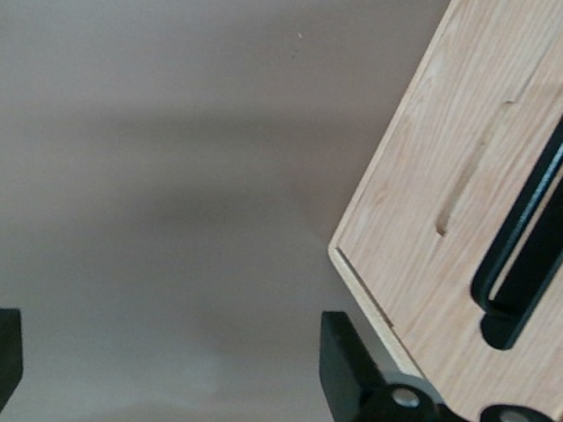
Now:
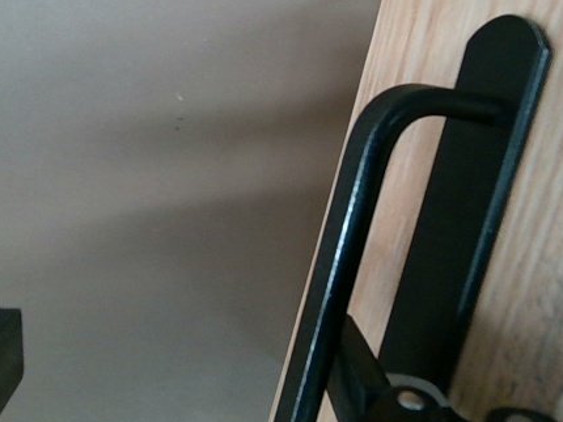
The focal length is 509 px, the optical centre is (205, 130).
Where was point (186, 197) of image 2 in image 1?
[288, 107]
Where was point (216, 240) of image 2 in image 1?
[300, 142]
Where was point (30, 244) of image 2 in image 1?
[174, 119]
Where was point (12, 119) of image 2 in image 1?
[184, 27]
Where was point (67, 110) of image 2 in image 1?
[223, 28]
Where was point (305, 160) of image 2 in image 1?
[373, 97]
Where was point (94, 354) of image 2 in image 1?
[198, 209]
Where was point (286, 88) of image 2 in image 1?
[372, 43]
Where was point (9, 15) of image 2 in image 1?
out of view
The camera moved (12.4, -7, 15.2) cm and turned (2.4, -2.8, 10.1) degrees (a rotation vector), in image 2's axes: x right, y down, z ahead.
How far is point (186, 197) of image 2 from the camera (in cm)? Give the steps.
Same point in image 1: (288, 107)
Lens distortion: small
With the camera's turn undone = (288, 107) rotated by (-2.4, 2.8, -10.1) degrees = (310, 112)
Disparity in x = 310 - 186 = 124 px
Pixels from centre = 310 - 205 = 105 px
Depth = (focal length * move right - pixels from centre * move ahead) / disparity = (509 * 12.4 - 105 * 15.2) / 124 = (6311.6 - 1596) / 124 = 4715.6 / 124 = 38.0 cm
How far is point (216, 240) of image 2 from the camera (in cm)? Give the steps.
Same point in image 1: (300, 142)
Lens distortion: small
With the camera's turn undone = (300, 142) rotated by (-2.4, 2.8, -10.1) degrees = (329, 144)
Disparity in x = 329 - 216 = 113 px
Pixels from centre = 329 - 205 = 124 px
Depth = (focal length * move right - pixels from centre * move ahead) / disparity = (509 * 12.4 - 124 * 15.2) / 113 = (6311.6 - 1884.8) / 113 = 4426.8 / 113 = 39.2 cm
